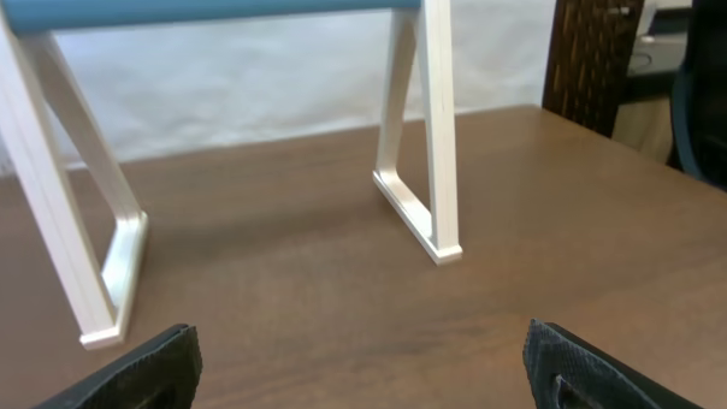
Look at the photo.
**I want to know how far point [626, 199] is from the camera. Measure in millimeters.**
454 millimeters.

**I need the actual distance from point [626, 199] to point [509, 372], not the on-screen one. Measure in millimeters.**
299 millimeters.

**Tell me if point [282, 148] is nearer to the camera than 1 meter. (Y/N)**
Y.

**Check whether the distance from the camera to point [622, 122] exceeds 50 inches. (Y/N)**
N.

